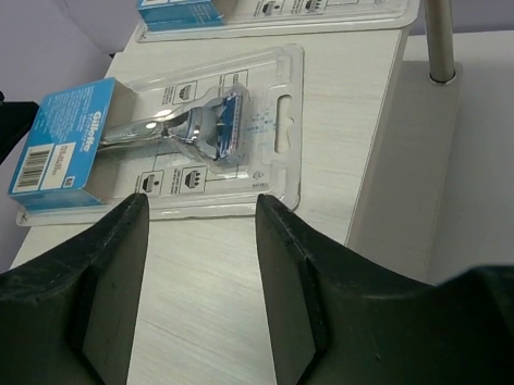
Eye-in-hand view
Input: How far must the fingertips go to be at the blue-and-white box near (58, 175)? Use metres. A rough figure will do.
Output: 0.14
